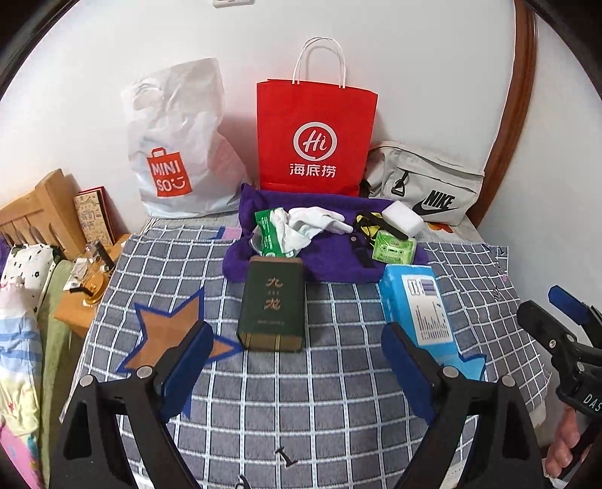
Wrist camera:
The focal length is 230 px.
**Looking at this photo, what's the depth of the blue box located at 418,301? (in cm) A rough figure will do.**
Approximately 29 cm.

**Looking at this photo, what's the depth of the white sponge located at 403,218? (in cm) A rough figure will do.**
Approximately 42 cm.

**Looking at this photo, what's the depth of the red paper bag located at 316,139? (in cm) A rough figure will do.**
Approximately 40 cm.

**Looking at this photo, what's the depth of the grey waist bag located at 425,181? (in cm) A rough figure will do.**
Approximately 45 cm.

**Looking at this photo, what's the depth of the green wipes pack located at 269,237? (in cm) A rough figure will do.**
Approximately 40 cm.

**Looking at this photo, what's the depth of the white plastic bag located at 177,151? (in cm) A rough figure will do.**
Approximately 32 cm.

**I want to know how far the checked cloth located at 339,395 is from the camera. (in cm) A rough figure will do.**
Approximately 26 cm.

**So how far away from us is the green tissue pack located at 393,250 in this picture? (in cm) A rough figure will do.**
Approximately 38 cm.

